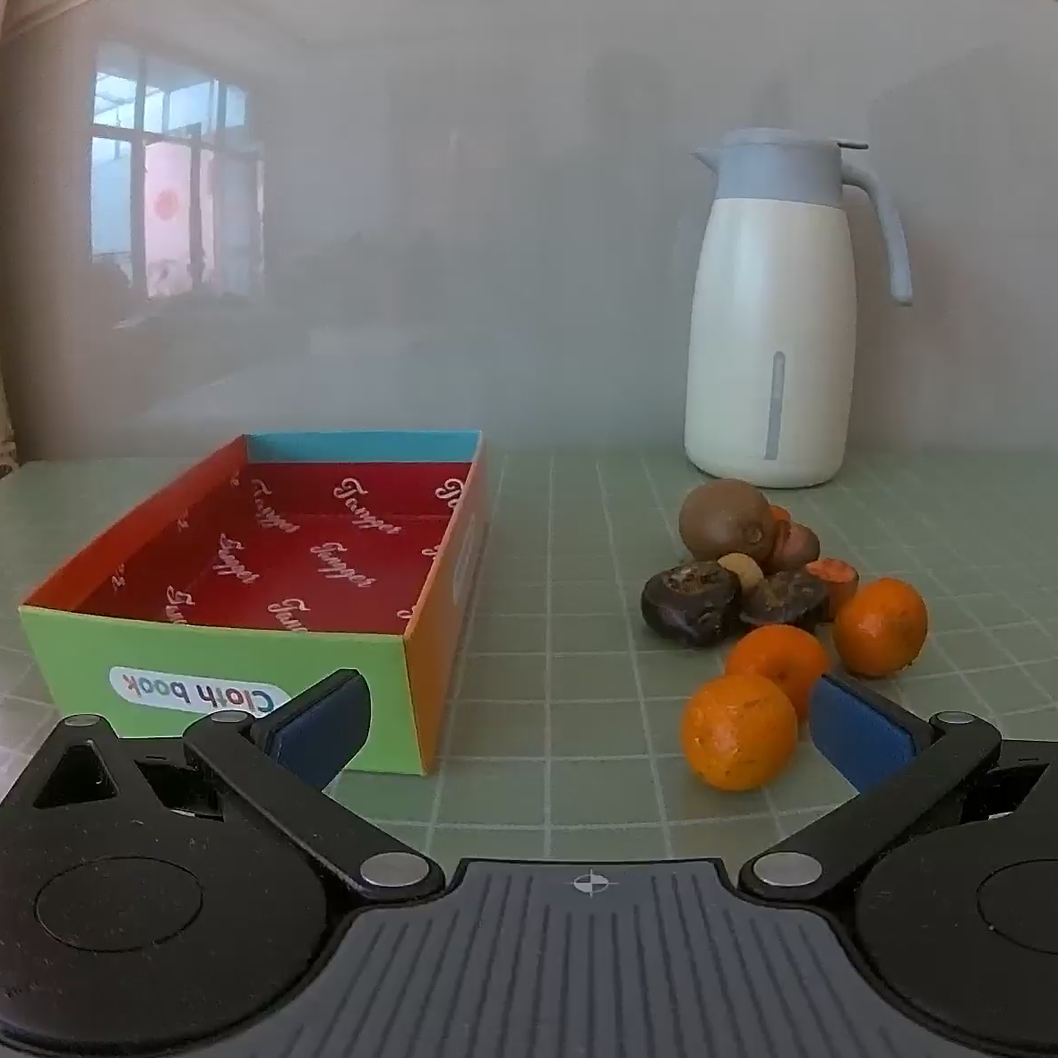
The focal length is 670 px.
- Is the brown kiwi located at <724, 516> over 4 cm wide?
- yes
- Considering only horizontal position, should the brown kiwi be moved right or left to be centred in the frame?
- left
- What horizontal direction, left or right, takes the colourful box located at <286, 561> to the brown kiwi in this picture?
- right
- Pretend the robot grabs the colourful box located at <286, 561> and brings it to the white thermos jug. Does the gripper carry it left or right in the frame?
- right
- Which vertical direction in the frame gets the brown kiwi over to the white thermos jug?
- up
